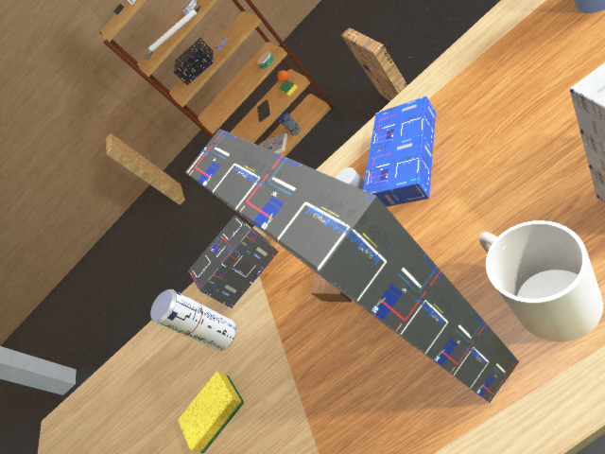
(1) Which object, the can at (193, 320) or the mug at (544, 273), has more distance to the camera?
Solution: can
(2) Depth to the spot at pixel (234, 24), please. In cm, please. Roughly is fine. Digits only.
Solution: 213
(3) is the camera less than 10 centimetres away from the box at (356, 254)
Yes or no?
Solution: no
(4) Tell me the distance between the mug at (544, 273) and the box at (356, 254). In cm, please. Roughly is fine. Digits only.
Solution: 31
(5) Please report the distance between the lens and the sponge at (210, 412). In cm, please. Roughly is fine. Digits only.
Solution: 60
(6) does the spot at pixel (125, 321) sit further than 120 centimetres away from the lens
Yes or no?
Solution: yes
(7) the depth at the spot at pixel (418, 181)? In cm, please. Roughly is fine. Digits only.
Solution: 58
